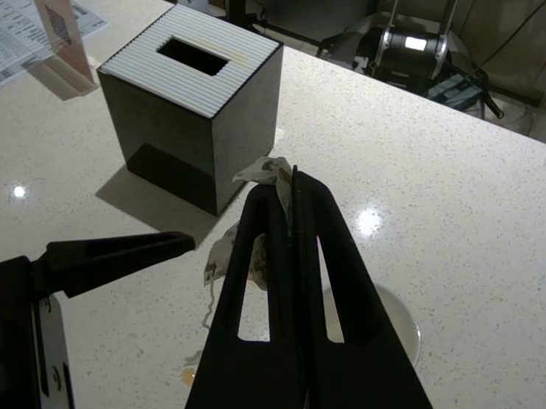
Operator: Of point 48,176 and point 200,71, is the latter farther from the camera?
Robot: nope
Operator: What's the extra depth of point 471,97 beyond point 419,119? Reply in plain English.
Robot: by 33.2 inches
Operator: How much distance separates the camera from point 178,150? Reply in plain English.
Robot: Close to 18.7 inches.
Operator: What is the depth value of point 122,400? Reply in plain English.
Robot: I'd estimate 16.6 inches.
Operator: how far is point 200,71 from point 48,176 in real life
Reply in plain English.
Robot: roughly 9.5 inches
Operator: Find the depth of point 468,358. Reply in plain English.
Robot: Roughly 17.7 inches.
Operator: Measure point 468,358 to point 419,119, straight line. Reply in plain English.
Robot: Straight line: 12.5 inches.
